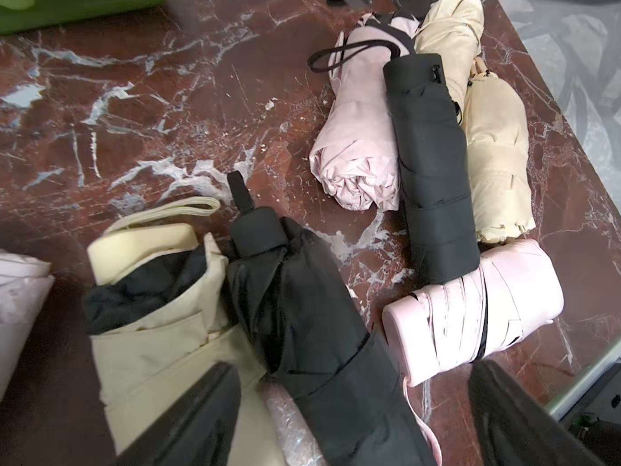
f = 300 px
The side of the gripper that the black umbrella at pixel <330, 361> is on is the left.
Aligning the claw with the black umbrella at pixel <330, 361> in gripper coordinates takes 1.2 centimetres left and 5.1 centimetres down.
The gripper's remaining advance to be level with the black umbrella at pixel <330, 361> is 4.4 centimetres.
